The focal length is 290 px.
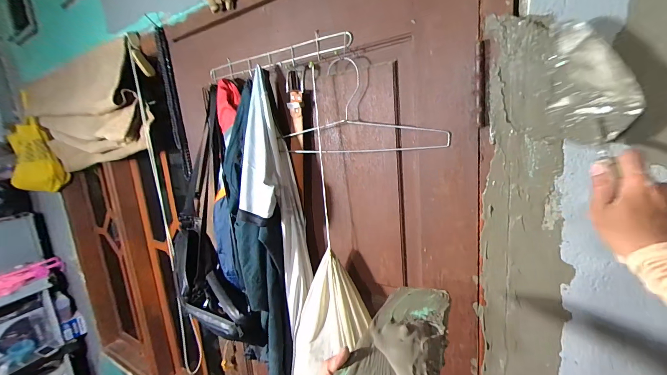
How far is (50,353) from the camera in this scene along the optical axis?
1.901 meters

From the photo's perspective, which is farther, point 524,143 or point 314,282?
point 314,282

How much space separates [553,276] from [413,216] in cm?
24.7

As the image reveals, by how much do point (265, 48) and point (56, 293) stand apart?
7.114ft

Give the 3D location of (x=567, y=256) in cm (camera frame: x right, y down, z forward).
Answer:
(37.6, 11.1, 47.0)

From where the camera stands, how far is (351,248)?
0.695 metres

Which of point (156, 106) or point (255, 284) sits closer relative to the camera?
point (255, 284)

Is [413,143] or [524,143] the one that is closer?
[524,143]

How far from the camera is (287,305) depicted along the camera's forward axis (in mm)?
709

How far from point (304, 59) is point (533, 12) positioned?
414 millimetres

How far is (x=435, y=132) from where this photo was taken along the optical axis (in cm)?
53.6

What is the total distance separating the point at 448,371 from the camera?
24.28 inches

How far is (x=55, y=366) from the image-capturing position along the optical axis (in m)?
1.928

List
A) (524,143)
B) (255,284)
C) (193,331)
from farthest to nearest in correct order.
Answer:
1. (193,331)
2. (255,284)
3. (524,143)

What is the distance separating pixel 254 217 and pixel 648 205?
1.972ft

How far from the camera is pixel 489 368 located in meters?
0.572

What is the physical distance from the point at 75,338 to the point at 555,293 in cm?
271.3

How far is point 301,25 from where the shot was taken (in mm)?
625

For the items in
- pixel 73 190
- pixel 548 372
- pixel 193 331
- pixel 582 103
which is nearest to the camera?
pixel 582 103

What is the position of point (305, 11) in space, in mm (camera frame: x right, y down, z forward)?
(-58, -369, 611)

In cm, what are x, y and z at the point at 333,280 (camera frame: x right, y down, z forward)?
(0.0, 20.3, 63.7)

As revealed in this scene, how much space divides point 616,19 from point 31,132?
214.5cm

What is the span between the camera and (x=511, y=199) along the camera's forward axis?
494mm
